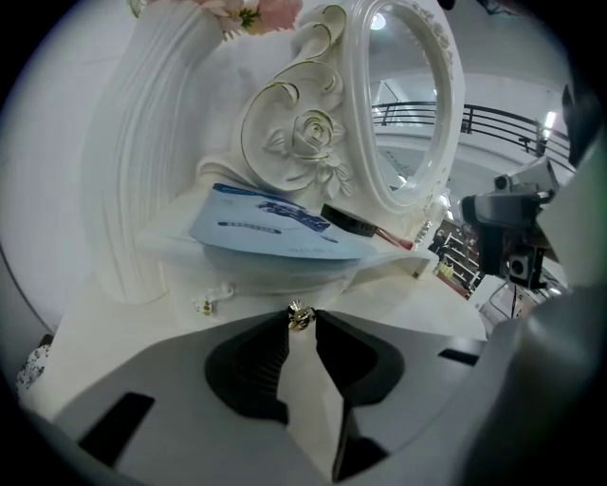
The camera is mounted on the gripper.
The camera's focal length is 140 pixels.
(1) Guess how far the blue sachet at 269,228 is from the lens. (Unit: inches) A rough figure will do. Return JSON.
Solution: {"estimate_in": 3}
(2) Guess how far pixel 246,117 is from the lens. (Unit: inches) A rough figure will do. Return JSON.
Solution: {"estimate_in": 5}
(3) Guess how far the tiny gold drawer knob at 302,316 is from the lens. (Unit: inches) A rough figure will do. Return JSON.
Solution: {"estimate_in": 4}
